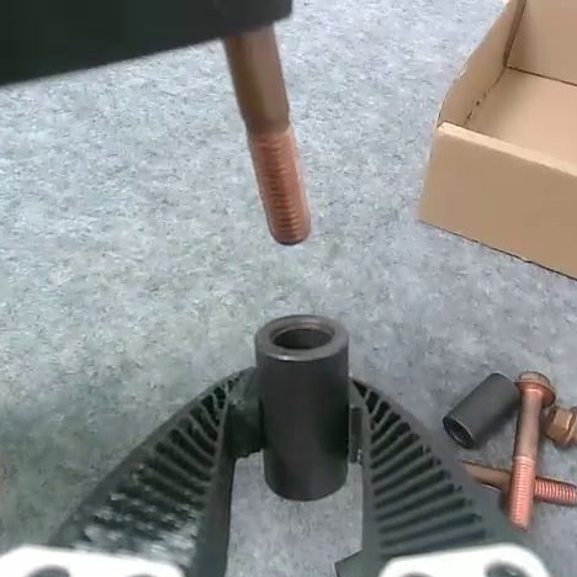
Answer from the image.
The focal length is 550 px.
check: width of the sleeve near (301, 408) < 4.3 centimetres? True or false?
true
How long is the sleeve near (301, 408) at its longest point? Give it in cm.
The length of the sleeve near (301, 408) is about 4.2 centimetres.
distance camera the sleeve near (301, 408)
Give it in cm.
Seen from the camera, the sleeve near (301, 408) lies at a depth of 11.4 centimetres.
